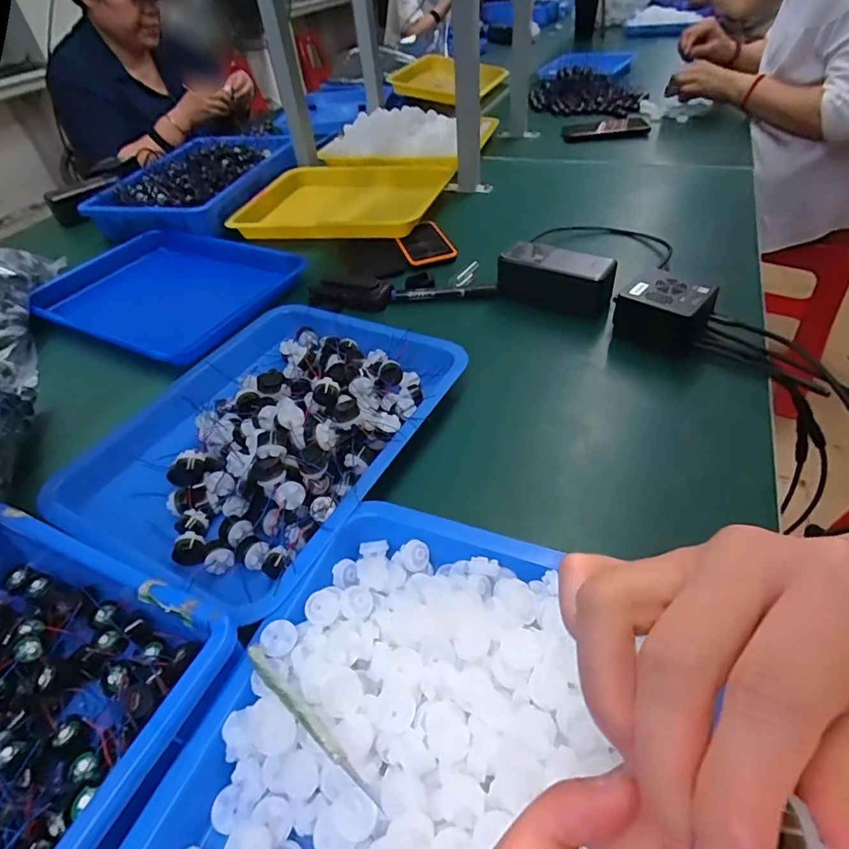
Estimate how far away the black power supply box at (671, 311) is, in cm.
51.9
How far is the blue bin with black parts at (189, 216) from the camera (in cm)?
88.5
